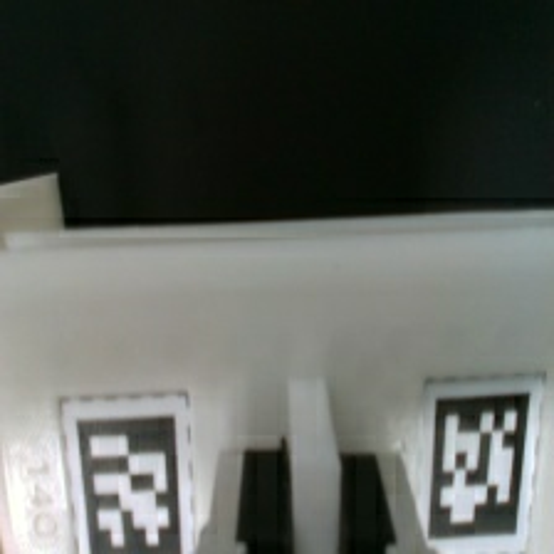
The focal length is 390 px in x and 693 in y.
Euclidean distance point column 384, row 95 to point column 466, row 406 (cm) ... 7
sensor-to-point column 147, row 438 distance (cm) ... 8
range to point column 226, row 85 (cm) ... 13
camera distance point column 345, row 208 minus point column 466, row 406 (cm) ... 5
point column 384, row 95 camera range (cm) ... 13
